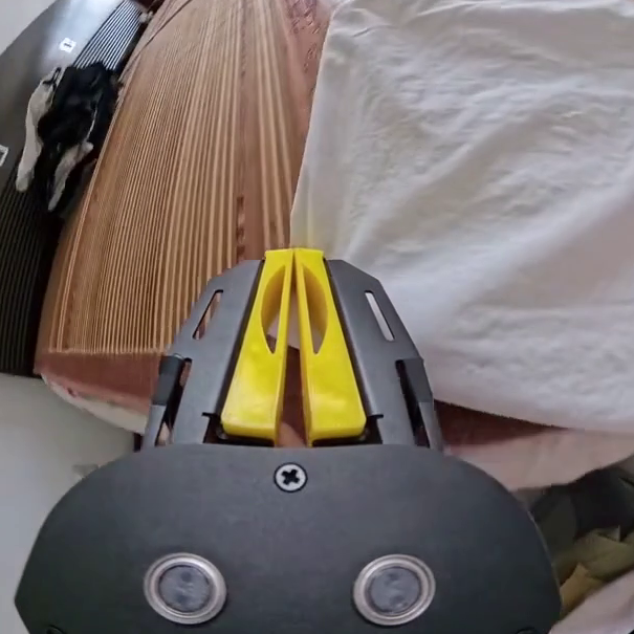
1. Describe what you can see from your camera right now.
My dark grey gripper with two yellow fingers reaches out over a surface covered in brown and orange striped fabric. A wrinkled white cloth is spread over the right side. At the upper left, a bundle of black and off-white material lies on a dark ridged surface.
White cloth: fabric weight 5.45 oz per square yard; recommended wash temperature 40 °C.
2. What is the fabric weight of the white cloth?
The white cloth's fabric weight is 5.45 oz per square yard.
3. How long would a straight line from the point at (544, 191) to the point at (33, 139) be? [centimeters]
120.5
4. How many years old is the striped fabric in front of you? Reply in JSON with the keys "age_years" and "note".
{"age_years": null, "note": "I can't tell the fabric's age from the photo."}
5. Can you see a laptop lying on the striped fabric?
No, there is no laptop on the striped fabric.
